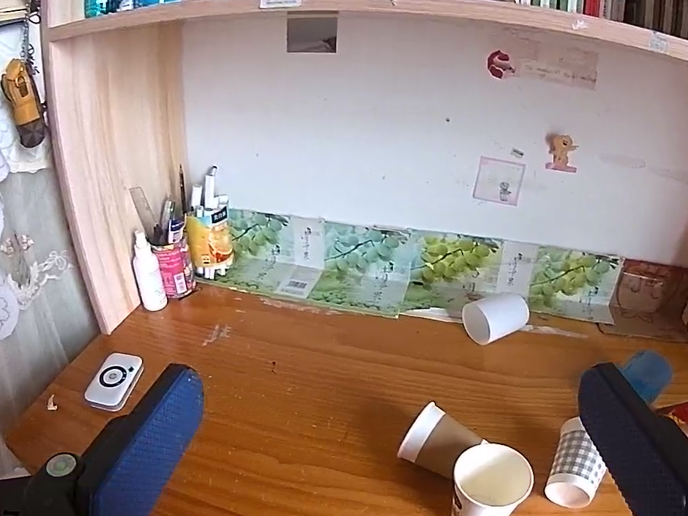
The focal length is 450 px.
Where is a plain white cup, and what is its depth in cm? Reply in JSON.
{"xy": [494, 319], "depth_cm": 61.8}
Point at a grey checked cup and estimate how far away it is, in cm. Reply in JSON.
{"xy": [576, 461], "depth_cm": 38.7}
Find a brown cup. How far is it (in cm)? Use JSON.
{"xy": [438, 440], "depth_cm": 42.1}
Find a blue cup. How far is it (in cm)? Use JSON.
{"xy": [650, 372], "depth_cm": 50.2}
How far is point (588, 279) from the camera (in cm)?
71.6
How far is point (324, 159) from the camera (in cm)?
71.7
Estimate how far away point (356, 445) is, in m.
0.469
